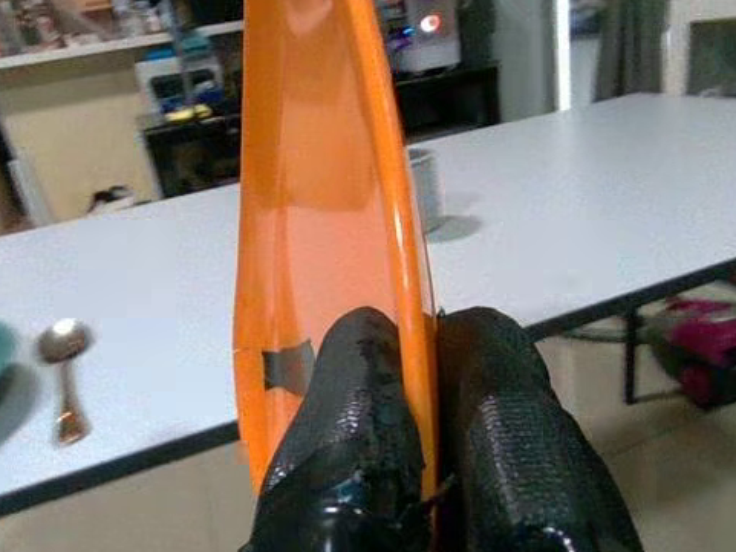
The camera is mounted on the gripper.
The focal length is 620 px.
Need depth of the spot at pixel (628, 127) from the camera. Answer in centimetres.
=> 90.2 centimetres
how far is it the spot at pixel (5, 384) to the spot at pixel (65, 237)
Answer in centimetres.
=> 43.2 centimetres
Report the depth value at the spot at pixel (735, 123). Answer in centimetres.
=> 88.4 centimetres
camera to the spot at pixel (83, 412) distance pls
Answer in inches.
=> 15.7 inches
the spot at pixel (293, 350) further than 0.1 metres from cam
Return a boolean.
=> True
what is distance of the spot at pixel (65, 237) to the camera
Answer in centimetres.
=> 83.2 centimetres
